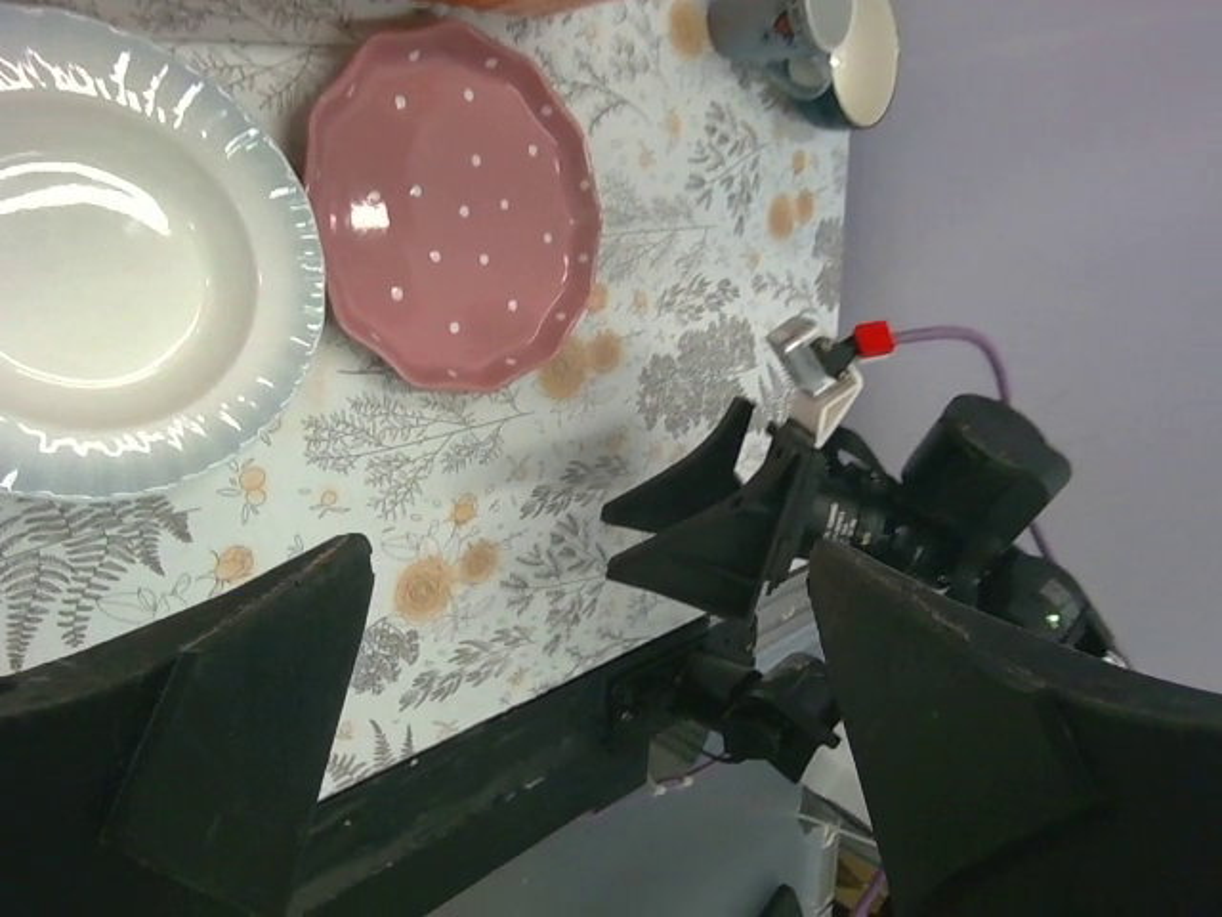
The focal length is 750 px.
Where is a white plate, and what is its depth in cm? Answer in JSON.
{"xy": [163, 256], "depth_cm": 32.2}
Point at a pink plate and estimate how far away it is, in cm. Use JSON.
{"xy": [447, 161], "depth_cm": 41.3}
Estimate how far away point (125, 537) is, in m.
0.341
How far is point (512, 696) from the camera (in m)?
0.527
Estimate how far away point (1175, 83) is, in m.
0.573
